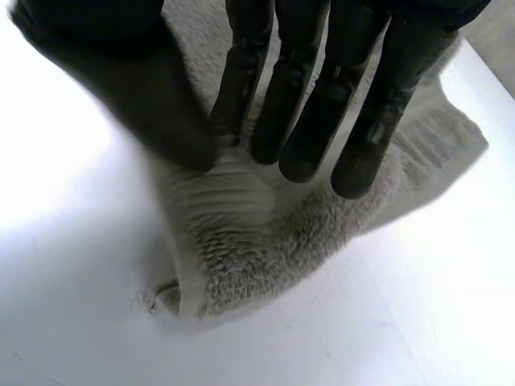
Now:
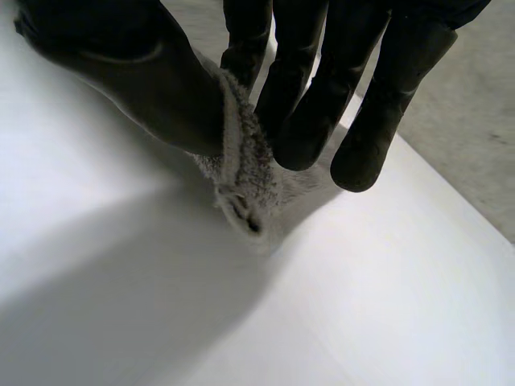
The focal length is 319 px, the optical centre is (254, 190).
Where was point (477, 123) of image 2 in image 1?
out of view
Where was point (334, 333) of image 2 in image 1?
out of view
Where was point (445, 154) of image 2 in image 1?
out of view
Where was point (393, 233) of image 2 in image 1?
out of view
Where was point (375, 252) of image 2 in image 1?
out of view
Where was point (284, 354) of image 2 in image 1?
out of view
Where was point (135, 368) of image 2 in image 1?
out of view
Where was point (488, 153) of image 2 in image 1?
out of view
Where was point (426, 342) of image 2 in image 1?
out of view
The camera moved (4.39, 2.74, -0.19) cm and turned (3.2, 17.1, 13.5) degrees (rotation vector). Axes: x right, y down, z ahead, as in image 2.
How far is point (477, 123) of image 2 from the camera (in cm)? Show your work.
Match in image 1: out of view, so can't triangulate
Estimated depth ≈ 55.7 cm
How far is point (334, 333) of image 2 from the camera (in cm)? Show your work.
Match in image 1: out of view, so can't triangulate
Estimated depth ≈ 19.8 cm
